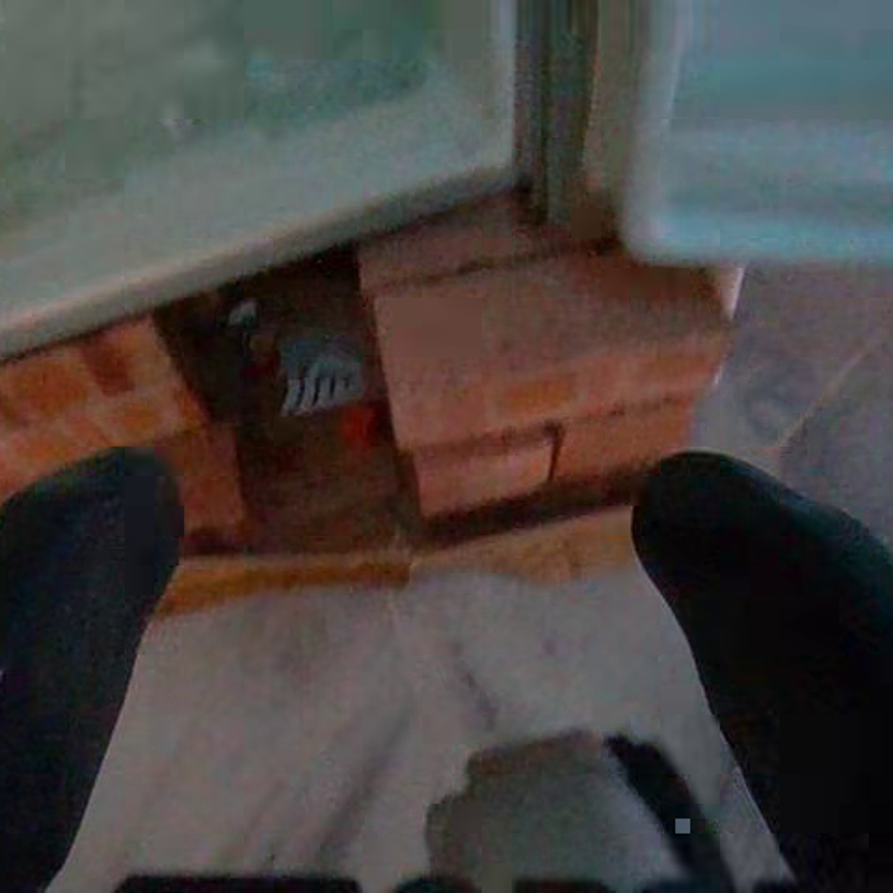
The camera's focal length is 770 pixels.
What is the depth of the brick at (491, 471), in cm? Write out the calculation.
Actual size ≈ 9.0 cm
Endpoints: (418, 485), (551, 461)
Apparent size = sqrt((551 - 418)^2 + (485 - 461)^2) = 135 px
Depth = focal length * actual size / apparent size = 770 * 9.0 / 135 = 51.3 cm
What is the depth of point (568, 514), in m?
0.53
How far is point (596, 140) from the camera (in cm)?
36.0
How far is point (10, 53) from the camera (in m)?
0.44
